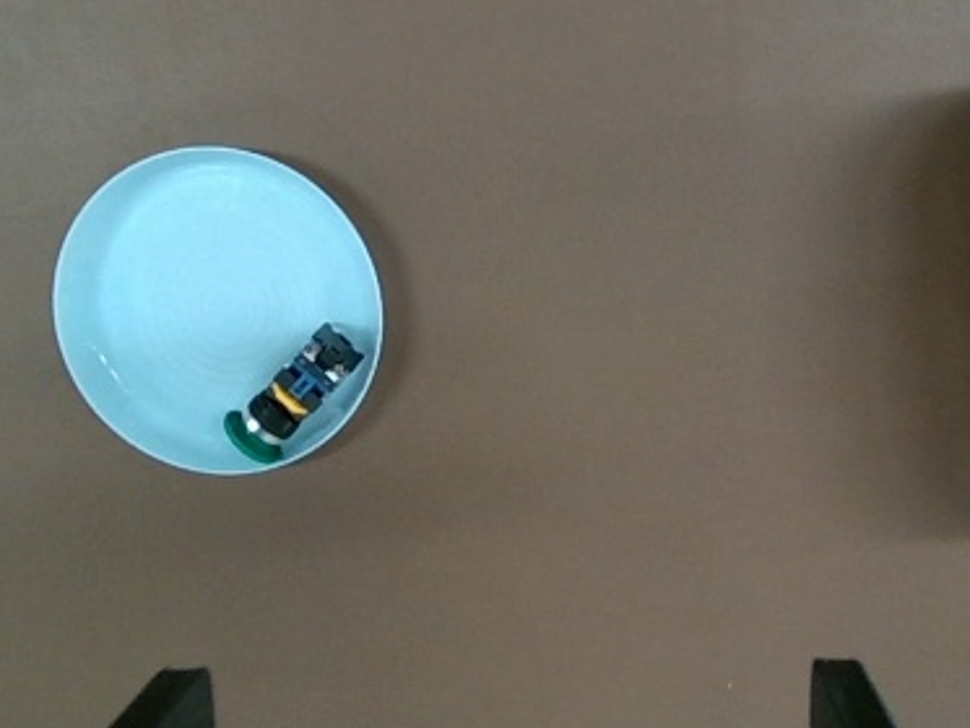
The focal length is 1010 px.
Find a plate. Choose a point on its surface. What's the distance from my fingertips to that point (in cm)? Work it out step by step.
Where the fingertips would meet: pixel (519, 680), depth: about 16.4 cm
Plate: pixel (206, 261), depth: about 56.8 cm
Forward = object depth - fingertip depth = 56.8 - 16.4 = 40.4 cm
Right of the fingertips: about -20.2 cm
Down from the fingertips: about -8.4 cm
Straight-line distance = sqrt(forward^2 + right^2 + down^2) = sqrt(40.4^2 + (-20.2)^2 + (-8.4)^2) = 45.9 cm
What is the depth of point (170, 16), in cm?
54.8
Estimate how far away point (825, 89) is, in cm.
54.3
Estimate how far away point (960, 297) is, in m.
0.560
